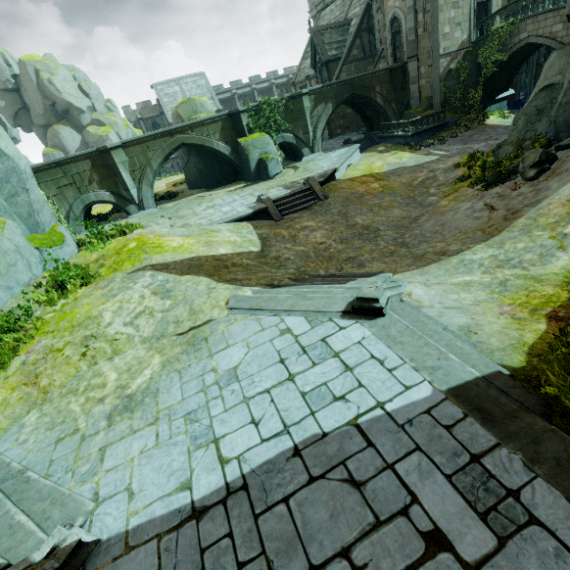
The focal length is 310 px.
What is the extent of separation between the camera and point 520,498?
3364mm

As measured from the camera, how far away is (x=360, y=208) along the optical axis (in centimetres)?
1556

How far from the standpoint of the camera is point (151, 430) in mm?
5595

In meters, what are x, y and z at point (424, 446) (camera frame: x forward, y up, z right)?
(4.11, -2.12, 1.85)

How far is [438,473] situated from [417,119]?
2722 centimetres

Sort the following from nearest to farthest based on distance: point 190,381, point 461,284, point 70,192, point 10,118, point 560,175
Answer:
1. point 190,381
2. point 461,284
3. point 560,175
4. point 70,192
5. point 10,118

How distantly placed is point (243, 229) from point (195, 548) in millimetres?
13002

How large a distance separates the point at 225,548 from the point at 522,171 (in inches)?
535

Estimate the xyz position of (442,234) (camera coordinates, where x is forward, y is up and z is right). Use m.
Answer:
(11.29, 1.86, 5.78)

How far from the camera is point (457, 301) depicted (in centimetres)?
737

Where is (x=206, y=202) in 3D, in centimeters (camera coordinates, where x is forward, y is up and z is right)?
(2175, 574, -541)

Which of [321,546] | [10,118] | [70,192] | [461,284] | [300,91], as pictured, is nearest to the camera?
[321,546]

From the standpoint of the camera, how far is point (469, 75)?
82.2 feet

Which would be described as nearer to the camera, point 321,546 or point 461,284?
point 321,546

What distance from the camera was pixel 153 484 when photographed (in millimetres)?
4713

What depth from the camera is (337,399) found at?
5.10 metres

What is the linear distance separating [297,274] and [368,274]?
2.43 meters

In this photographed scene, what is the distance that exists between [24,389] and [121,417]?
3172mm

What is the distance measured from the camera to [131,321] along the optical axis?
28.4 feet

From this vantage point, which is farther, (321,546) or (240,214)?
(240,214)

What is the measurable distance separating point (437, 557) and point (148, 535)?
11.4ft

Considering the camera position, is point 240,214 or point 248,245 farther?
point 240,214

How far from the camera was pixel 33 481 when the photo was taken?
17.2 ft
